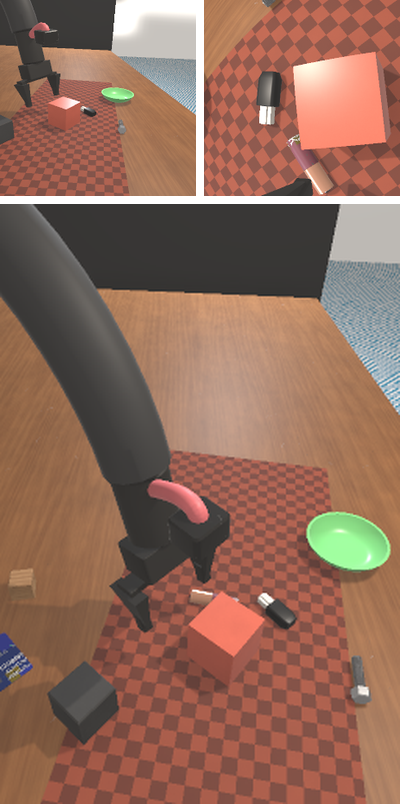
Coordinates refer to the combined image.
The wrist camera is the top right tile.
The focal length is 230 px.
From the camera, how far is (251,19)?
0.740 ft

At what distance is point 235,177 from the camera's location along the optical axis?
22.3 centimetres

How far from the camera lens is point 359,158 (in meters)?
0.170

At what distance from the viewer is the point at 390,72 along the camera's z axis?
0.163m

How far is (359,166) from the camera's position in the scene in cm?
16.9

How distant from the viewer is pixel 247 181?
21.6cm

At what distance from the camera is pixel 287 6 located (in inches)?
8.19

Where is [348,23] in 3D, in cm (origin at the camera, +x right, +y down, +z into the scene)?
(3.6, -6.2, 18.1)

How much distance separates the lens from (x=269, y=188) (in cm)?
20.4

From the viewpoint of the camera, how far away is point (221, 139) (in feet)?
0.761
